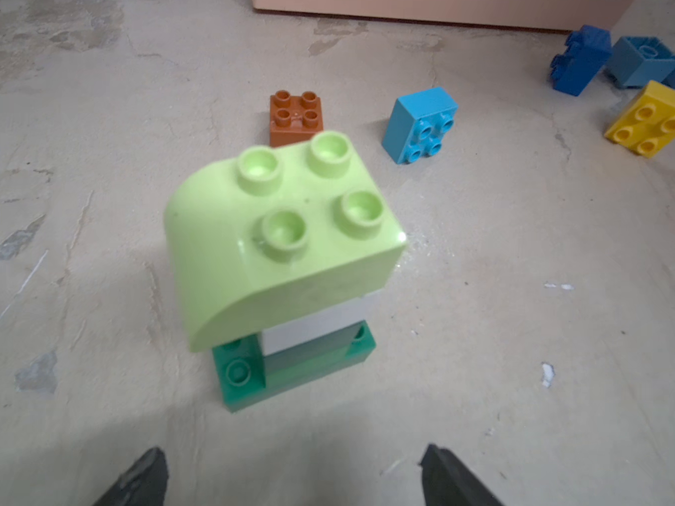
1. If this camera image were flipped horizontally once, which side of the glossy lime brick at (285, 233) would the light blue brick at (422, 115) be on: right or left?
left
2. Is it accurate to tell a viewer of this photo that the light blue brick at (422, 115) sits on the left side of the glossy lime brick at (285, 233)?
no
